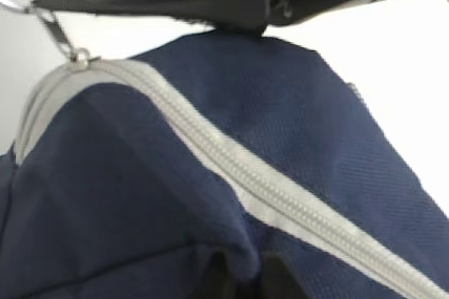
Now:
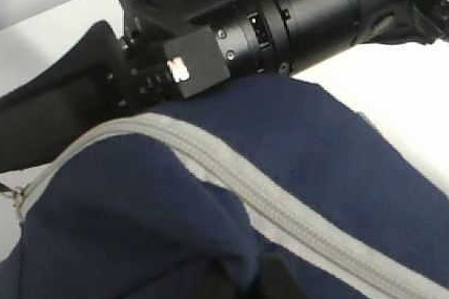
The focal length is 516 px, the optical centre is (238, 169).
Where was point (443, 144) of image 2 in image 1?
[411, 128]
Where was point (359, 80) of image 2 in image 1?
[355, 45]
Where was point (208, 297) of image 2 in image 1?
on the gripper
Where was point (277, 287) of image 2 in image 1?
on the gripper
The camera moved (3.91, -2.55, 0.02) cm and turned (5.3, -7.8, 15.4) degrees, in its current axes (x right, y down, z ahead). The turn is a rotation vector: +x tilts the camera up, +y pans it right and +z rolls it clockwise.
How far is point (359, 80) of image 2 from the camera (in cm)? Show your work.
In image 1: (355, 45)
Lens distortion: small
Without the rotation = (355, 45) rotated by (-5.3, 7.8, -15.4) degrees = (396, 54)
Shift in x = 396 - 359 = 37 px
Pixels from centre = 396 - 238 = 158 px
Depth = (focal length * move right - pixels from centre * move ahead) / shift = (516 * 3.91 - 158 * 0.02) / 37 = (2017.56 - 3.16) / 37 = 2014.4 / 37 = 54.4 cm
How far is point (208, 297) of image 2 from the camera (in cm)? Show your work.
In image 1: it moves with the camera, so can't triangulate
Estimated depth ~ 9.4 cm
